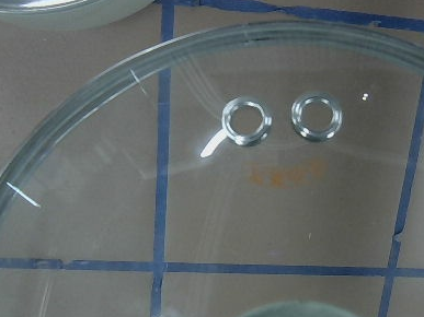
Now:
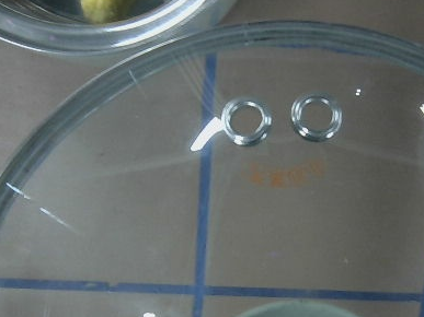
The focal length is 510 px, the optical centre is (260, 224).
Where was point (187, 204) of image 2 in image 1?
[144, 178]
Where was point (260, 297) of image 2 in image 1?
[222, 274]
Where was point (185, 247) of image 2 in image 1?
[143, 223]
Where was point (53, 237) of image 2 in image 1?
out of view
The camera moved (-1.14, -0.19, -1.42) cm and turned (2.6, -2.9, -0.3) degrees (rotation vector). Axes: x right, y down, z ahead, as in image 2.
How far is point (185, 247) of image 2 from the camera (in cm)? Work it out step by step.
Match in image 1: (143, 223)
Lens distortion: small
Without the rotation = (143, 223) rotated by (-2.6, 2.9, 0.3) degrees = (170, 246)
Parallax in x = 170 - 185 = -15 px
Pixels from centre = 170 - 260 = -90 px
Depth = (focal length · move right - pixels from centre · move ahead) / parallax = (510 · (-1.14) - (-90) · (-1.42)) / (-15) = (-581.4 - 127.8) / (-15) = -709.2 / (-15) = 47.3 cm
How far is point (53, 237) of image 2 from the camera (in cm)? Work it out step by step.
Match in image 1: out of view, so can't triangulate
Depth ≈ 40.5 cm
